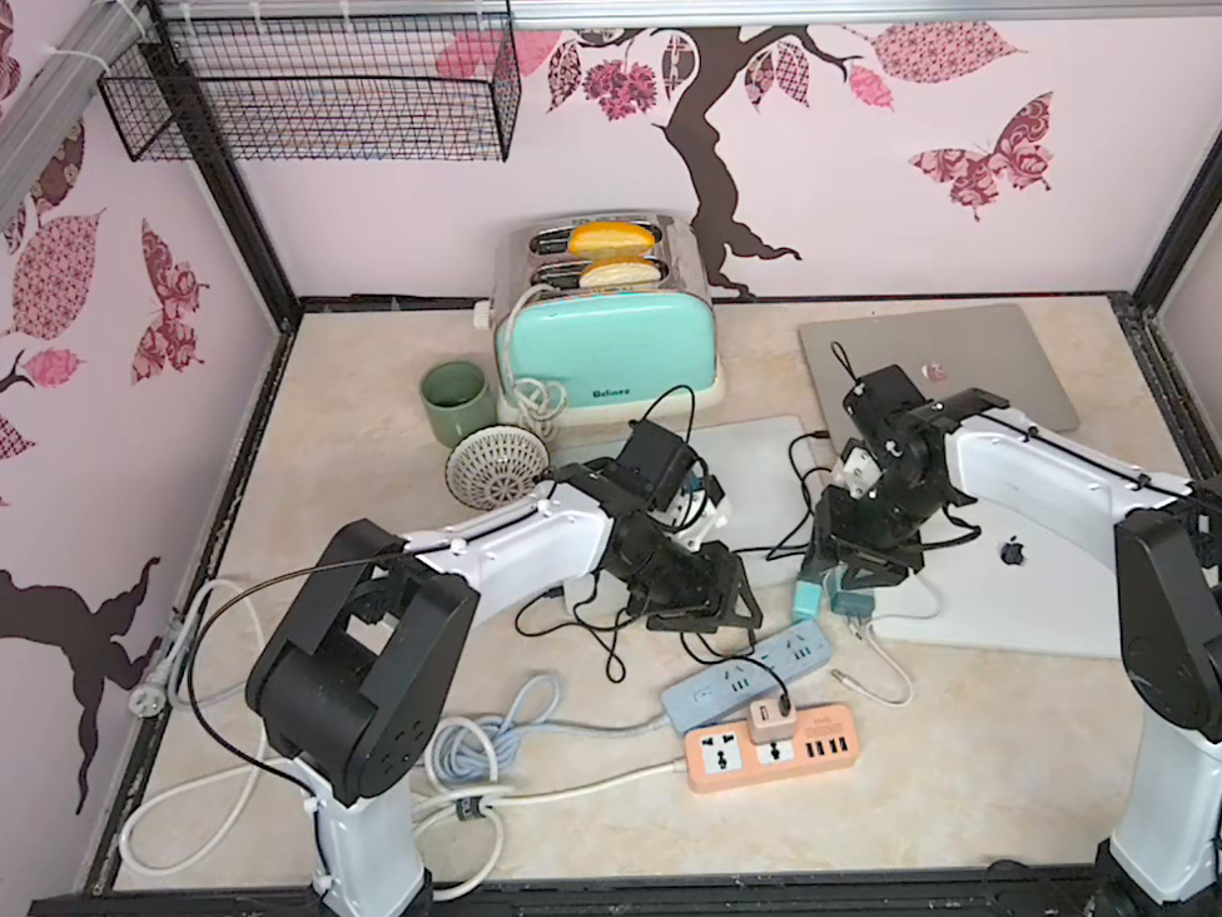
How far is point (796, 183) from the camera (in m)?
1.154
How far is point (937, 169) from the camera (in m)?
1.135
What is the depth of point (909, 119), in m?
1.073
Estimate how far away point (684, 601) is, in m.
0.803
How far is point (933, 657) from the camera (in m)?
0.917
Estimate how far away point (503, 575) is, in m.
0.572
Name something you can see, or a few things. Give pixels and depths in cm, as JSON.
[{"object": "black wire basket", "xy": [417, 58], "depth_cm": 95.2}, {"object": "orange power strip", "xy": [824, 739], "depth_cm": 83.7}, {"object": "front orange bread slice", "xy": [605, 273], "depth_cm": 99.8}, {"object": "pink charger on orange strip", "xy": [766, 724], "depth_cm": 80.6}, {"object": "green ceramic cup", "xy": [457, 400], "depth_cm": 107.4}]
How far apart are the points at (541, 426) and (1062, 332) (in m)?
0.693
